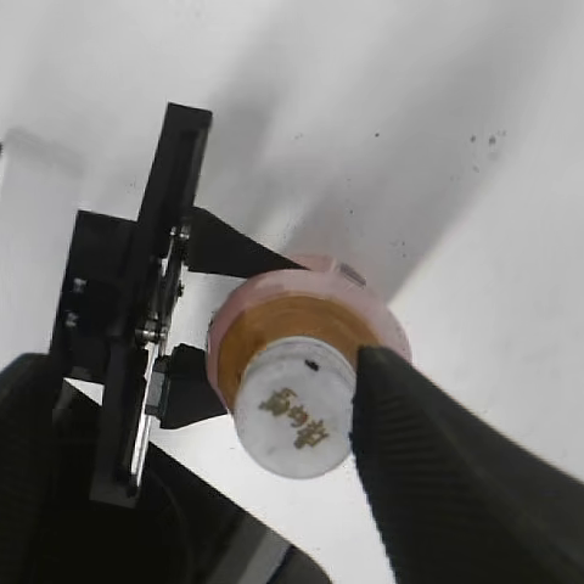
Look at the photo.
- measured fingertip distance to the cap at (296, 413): 2.4 centimeters
